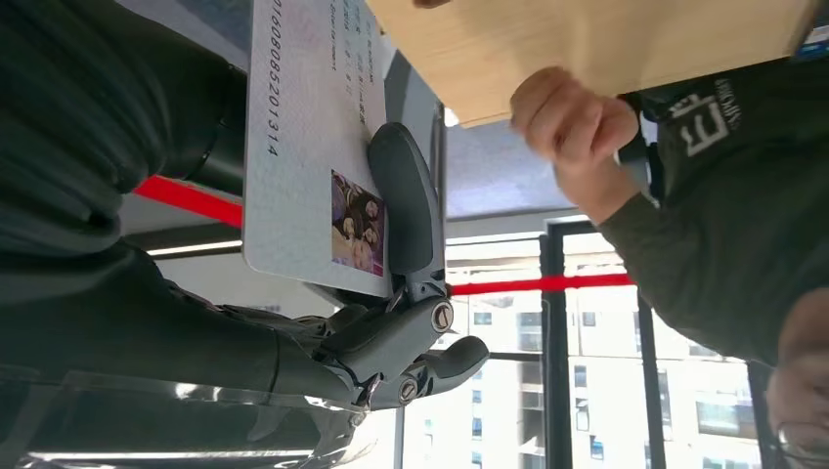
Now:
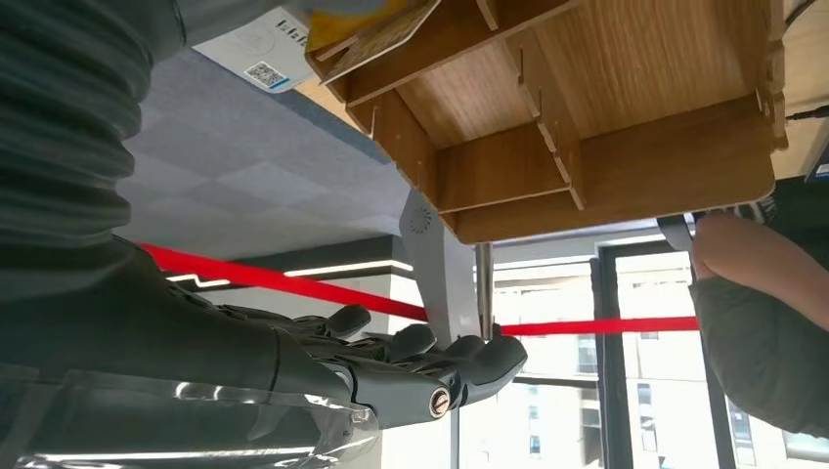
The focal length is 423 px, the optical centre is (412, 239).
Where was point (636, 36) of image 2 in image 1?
out of view
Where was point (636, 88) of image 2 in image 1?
out of view
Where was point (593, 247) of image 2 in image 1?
[543, 224]
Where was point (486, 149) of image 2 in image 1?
out of view
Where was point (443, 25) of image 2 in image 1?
out of view
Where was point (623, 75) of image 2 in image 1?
out of view
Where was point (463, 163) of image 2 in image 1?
out of view
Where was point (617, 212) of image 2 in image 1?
out of view
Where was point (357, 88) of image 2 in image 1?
out of view
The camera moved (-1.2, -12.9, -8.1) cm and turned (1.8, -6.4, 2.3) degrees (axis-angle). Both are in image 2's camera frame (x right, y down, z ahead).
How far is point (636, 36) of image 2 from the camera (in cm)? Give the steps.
Match in image 1: out of view, so can't triangulate
Depth: about 21.8 cm
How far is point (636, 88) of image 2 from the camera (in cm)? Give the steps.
Match in image 1: out of view, so can't triangulate
Depth: about 24.2 cm
